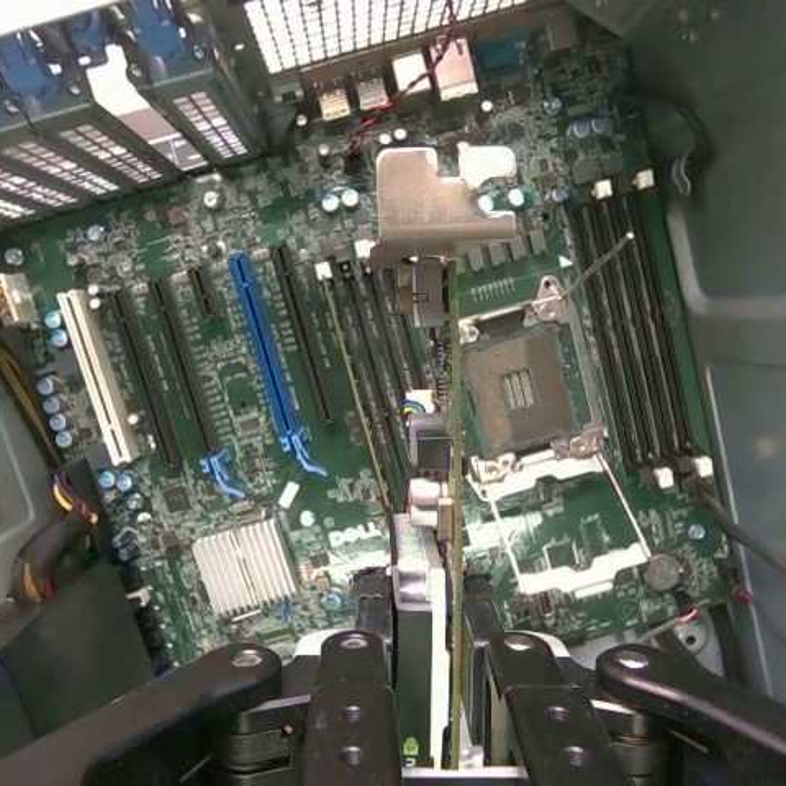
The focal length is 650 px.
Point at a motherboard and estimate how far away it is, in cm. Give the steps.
Location: (234, 369)
Edge pixels: (102, 495), (677, 295)
Size in pixels = sqrt((677 - 102)^2 + (495 - 295)^2) = 609 px
Physical size: about 30.5 cm
Depth = focal length * physical size / size in pixels = 650 * 30.5 / 609 = 32.6 cm
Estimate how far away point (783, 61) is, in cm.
21.4
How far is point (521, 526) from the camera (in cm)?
33.5
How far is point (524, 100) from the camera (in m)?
0.31
